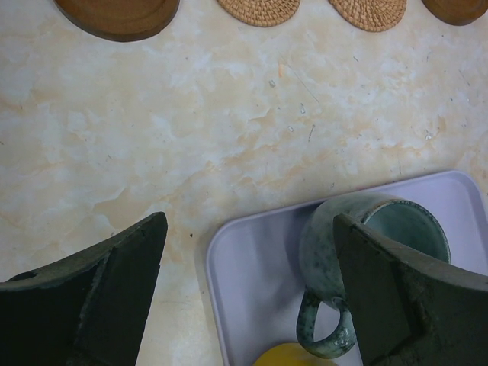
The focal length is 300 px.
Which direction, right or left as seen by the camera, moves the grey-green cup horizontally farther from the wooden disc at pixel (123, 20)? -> right
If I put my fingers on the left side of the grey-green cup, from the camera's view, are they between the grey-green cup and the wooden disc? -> yes
